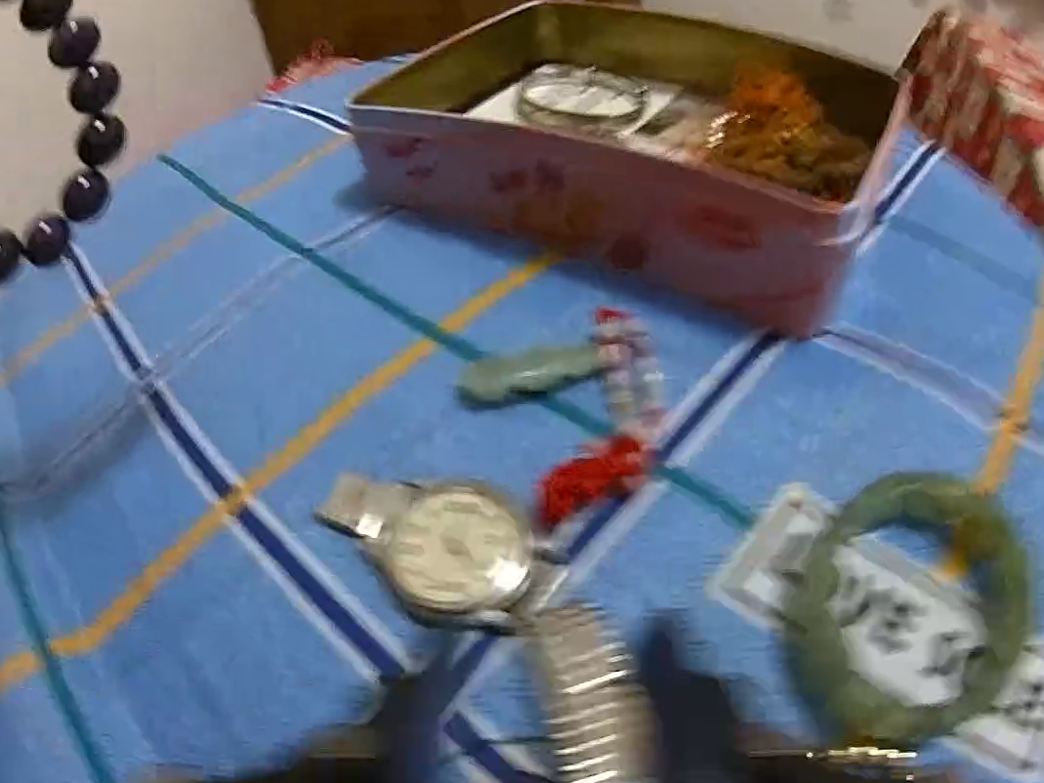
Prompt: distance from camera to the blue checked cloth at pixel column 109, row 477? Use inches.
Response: Around 5.8 in.

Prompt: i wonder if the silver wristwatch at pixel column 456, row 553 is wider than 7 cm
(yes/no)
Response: no

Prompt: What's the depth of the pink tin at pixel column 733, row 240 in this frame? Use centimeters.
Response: The pink tin at pixel column 733, row 240 sits about 14.8 cm away.

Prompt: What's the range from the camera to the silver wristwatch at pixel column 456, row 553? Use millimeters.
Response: Roughly 128 mm from the viewpoint.

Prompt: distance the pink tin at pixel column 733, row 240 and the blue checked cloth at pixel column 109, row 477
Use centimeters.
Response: Roughly 19.5 cm in a straight line.

